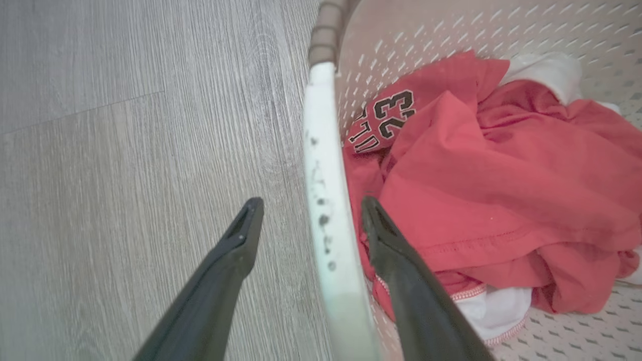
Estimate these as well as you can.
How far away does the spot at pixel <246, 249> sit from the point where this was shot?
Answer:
7.7 cm
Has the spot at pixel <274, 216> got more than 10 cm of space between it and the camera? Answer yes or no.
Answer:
Yes
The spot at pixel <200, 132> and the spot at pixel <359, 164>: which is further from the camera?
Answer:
The spot at pixel <200, 132>
